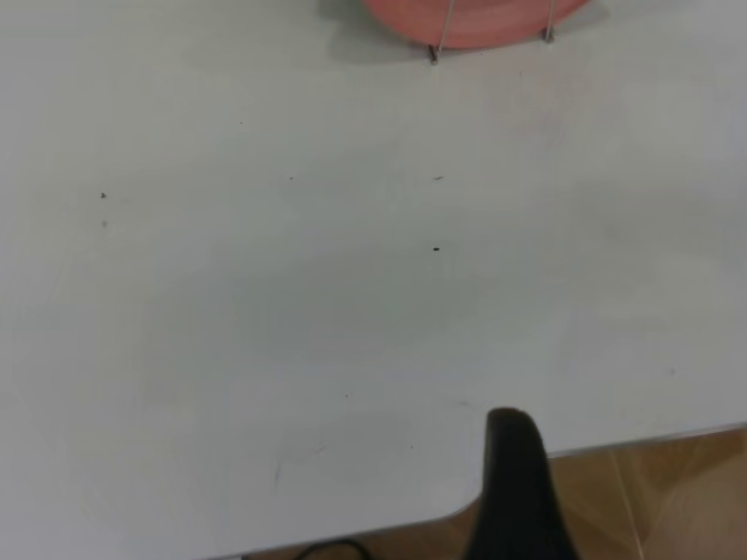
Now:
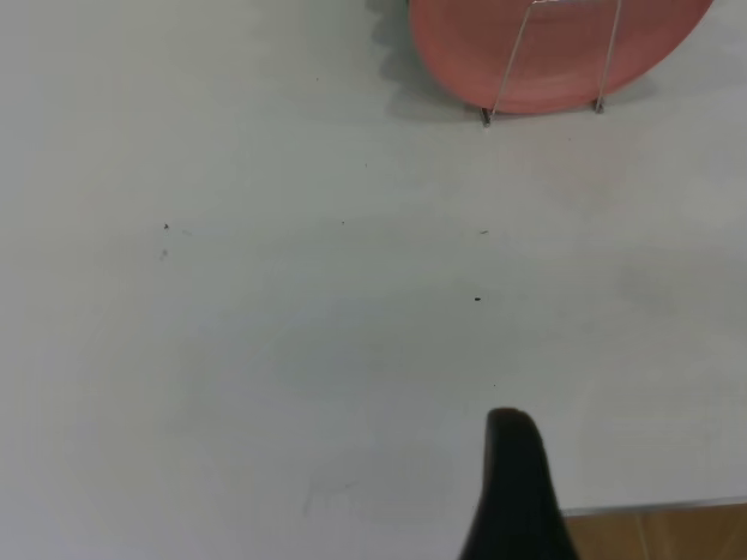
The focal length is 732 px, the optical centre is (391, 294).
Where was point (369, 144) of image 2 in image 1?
[313, 91]
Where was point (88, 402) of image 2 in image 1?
[39, 388]
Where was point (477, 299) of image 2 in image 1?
[436, 249]
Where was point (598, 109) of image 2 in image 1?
[548, 39]
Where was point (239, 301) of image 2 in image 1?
[189, 269]
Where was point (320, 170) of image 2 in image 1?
[263, 123]
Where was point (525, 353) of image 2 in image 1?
[490, 300]
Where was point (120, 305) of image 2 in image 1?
[62, 283]
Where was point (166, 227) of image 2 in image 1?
[103, 196]
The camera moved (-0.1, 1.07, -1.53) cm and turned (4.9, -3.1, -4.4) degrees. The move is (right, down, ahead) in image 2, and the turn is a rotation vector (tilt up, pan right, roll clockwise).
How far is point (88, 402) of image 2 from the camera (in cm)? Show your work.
Match in image 1: (39, 388)
Lens distortion: small
Without the rotation = (39, 388) rotated by (-4.9, 3.1, 4.4) degrees = (74, 424)
Disparity in y = 424 - 402 = 22 px
Pixels from centre = 424 - 294 = 130 px
Depth = (focal length × move down - pixels from centre × move ahead) / disparity = (732 × 1.07 - 130 × (-1.53)) / 22 = (783.24 - (-198.9)) / 22 = 982.14 / 22 = 44.6 cm
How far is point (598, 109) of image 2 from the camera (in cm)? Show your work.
Match in image 1: (548, 39)
Lens distortion: small
Without the rotation = (548, 39) rotated by (-4.9, 3.1, 4.4) degrees = (602, 118)
Disparity in y = 118 - 109 = 9 px, too small to triangulate
Estimated depth ≈ 54.6 cm
